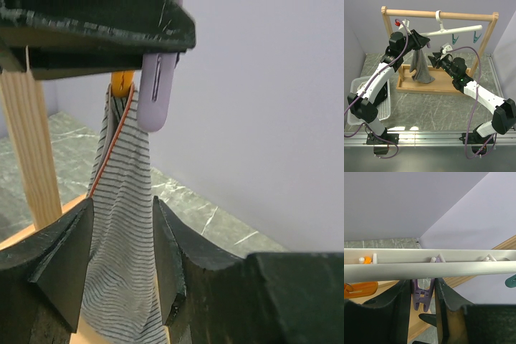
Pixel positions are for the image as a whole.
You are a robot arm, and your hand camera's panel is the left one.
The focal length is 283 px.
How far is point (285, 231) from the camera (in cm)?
52.6
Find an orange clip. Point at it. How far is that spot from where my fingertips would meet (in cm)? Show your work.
Where the fingertips would meet: pixel (121, 205), depth: about 14.9 cm
Orange clip: pixel (122, 80), depth: about 20.6 cm
Forward = object depth - fingertip depth = 20.6 - 14.9 = 5.7 cm
Right of the fingertips: about -0.1 cm
Down from the fingertips: about -8.5 cm
Total distance = sqrt(forward^2 + right^2 + down^2) = sqrt(5.7^2 + (-0.1)^2 + (-8.5)^2) = 10.2 cm
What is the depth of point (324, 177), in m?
0.434
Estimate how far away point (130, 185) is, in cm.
25.9
